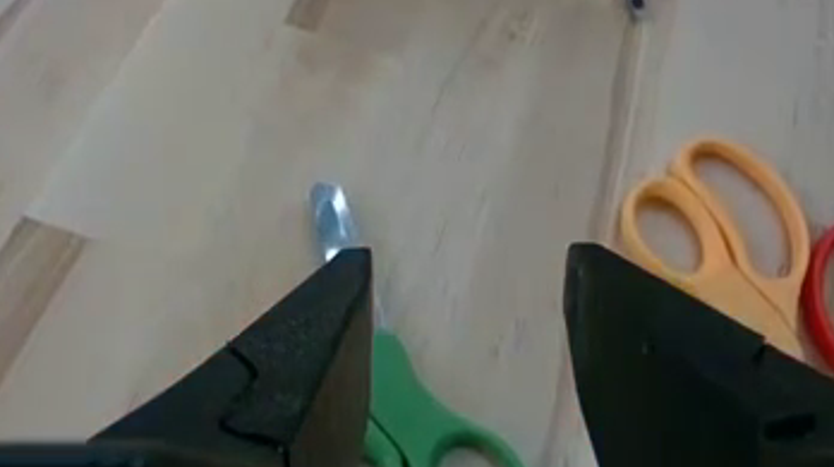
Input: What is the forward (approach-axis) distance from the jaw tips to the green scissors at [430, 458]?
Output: 6.2 centimetres.
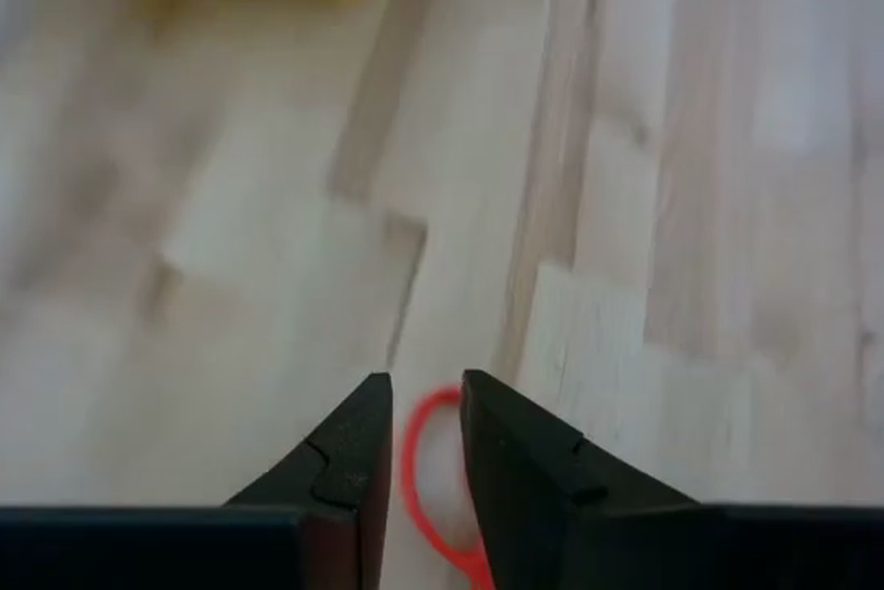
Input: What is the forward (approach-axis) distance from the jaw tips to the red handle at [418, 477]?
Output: 4.4 centimetres.
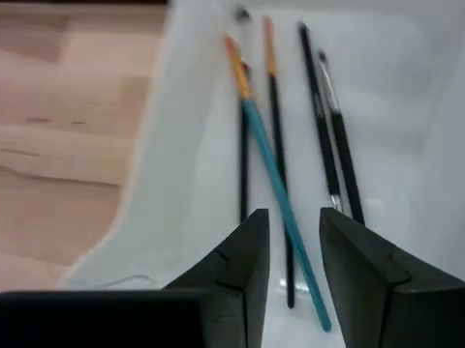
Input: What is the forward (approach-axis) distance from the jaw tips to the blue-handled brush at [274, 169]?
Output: 7.6 centimetres.
